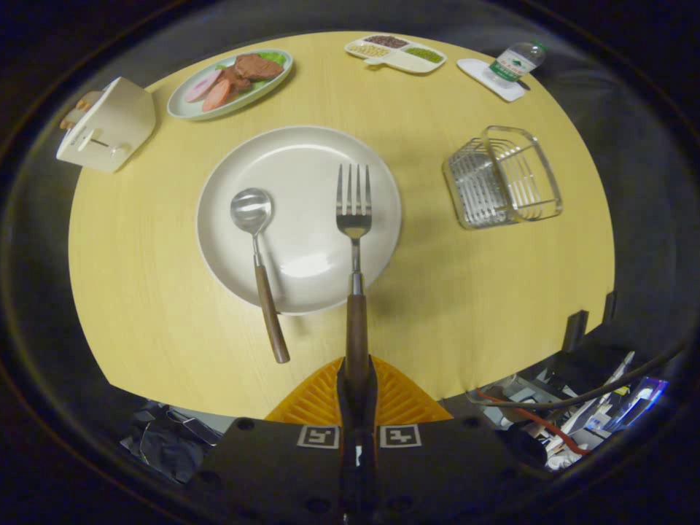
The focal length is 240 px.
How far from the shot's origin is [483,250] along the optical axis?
10.34 inches

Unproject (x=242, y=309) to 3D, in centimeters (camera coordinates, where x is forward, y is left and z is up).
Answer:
(25.0, 12.4, -6.0)

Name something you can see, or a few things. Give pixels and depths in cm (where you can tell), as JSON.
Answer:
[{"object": "wire cutlery holder", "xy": [502, 179]}, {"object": "plate", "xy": [238, 263], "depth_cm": 23.7}, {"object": "fork", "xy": [353, 219]}]

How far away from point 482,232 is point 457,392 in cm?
25.5

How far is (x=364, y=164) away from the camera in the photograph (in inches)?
9.17

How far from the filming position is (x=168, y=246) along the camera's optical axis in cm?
24.3

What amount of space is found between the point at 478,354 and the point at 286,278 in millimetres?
269

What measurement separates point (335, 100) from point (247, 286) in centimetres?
29.7

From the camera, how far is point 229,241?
0.24m

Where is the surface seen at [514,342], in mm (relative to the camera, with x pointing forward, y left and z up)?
(269, -239, -131)

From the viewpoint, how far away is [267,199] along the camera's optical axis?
0.775ft

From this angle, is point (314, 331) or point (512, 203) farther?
point (314, 331)

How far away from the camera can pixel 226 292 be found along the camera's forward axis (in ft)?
0.82

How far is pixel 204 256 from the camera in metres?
0.21

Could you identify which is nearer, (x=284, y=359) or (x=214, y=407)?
(x=284, y=359)

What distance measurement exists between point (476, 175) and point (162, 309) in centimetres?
41.7

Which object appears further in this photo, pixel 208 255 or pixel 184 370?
pixel 184 370

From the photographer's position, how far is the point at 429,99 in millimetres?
264
